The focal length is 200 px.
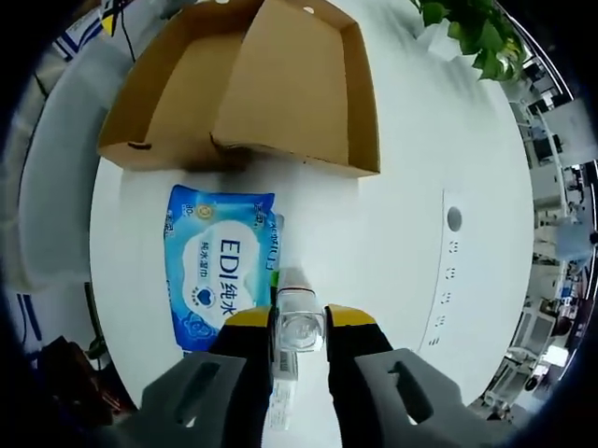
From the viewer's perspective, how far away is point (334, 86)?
209 mm

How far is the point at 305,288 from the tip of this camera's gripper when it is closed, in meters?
0.014

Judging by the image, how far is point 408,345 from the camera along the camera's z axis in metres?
0.227

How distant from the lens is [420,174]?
9.42 inches

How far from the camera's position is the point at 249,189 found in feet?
0.705

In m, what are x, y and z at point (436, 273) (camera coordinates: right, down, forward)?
(0.205, 0.078, 0.236)

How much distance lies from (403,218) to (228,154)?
0.220 metres

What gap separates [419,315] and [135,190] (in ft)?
1.453

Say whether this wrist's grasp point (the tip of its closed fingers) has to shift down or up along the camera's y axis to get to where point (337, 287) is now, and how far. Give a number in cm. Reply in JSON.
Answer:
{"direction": "down", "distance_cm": 2.3}

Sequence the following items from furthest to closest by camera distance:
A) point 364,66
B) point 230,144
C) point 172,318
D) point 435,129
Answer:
point 435,129
point 364,66
point 172,318
point 230,144

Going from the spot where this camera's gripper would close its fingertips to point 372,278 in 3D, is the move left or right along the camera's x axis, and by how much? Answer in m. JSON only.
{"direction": "right", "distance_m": 0.078}

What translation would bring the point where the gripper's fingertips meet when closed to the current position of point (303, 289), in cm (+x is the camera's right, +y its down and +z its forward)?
(-0.9, -0.6, 0.7)

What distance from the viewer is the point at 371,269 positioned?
0.225 metres

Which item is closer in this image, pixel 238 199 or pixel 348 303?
pixel 238 199

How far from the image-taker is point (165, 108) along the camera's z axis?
203 mm

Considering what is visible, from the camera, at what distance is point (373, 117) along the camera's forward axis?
0.613ft

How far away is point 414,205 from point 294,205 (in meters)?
0.162

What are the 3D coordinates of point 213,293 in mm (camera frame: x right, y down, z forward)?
(-81, 69, 164)

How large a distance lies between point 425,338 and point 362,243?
0.212m

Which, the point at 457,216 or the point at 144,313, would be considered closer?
the point at 144,313

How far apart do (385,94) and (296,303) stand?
311 mm

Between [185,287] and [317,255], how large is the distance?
14.5 centimetres

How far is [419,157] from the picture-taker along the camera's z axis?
24.1 cm

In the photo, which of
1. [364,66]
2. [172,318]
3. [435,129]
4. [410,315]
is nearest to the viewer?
[172,318]

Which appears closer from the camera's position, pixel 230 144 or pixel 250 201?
pixel 230 144

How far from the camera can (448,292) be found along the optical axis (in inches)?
9.34

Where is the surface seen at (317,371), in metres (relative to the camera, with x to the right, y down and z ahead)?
(0.024, 0.207, 0.212)
